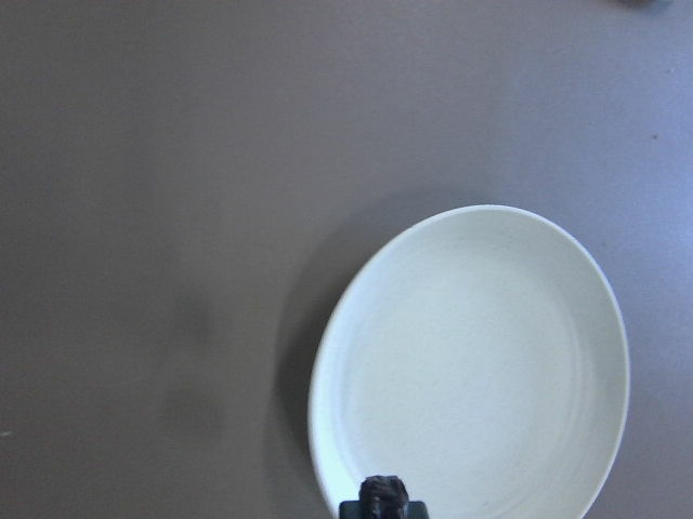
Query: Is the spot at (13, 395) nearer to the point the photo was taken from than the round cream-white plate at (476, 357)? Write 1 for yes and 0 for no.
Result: 1
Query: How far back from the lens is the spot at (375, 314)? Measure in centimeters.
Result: 26.3 centimeters from the camera.
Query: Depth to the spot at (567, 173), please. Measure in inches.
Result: 12.7 inches.
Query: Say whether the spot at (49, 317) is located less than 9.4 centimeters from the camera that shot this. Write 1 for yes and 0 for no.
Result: 0
